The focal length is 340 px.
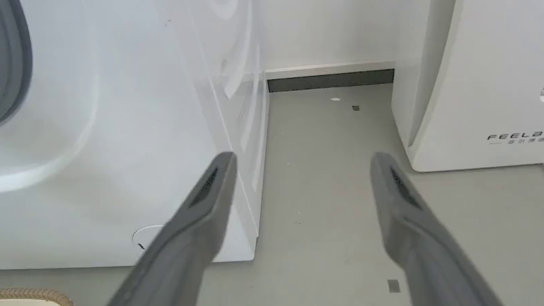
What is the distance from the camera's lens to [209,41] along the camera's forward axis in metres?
0.376

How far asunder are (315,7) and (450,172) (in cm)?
46.7

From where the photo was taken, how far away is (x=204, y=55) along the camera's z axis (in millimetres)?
357

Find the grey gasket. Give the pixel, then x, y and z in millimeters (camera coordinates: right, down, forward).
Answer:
(12, 44), at (-238, -99, 317)

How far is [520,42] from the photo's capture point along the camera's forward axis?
421 millimetres

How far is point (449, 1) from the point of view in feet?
1.427

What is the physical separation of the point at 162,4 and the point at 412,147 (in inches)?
20.02

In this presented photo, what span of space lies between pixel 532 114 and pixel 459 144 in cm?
12.0

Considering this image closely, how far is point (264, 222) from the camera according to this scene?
63.2cm

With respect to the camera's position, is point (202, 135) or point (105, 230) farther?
point (105, 230)

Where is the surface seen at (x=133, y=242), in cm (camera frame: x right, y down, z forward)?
(-20.4, 13.2, 51.9)

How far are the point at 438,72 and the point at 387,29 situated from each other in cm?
31.3

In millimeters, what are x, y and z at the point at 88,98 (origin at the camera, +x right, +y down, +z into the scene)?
(-186, -56, 354)

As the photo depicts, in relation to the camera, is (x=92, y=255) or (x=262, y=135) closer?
(x=92, y=255)

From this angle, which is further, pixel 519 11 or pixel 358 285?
pixel 358 285

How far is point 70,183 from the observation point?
0.422 metres

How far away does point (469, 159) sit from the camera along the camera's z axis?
1.995ft

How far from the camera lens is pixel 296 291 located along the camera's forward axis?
1.747 ft
